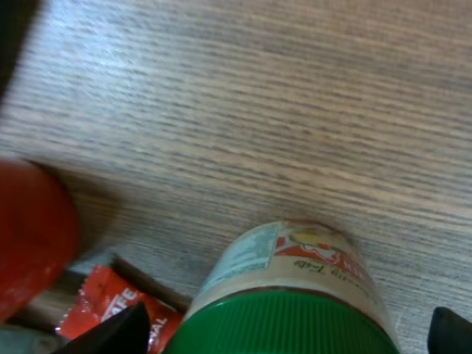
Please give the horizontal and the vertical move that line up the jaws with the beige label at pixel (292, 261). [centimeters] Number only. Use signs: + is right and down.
(0.1, -1.5)
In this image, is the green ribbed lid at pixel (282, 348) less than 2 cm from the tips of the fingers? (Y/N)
N.
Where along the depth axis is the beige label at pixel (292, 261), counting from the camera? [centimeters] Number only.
9.6
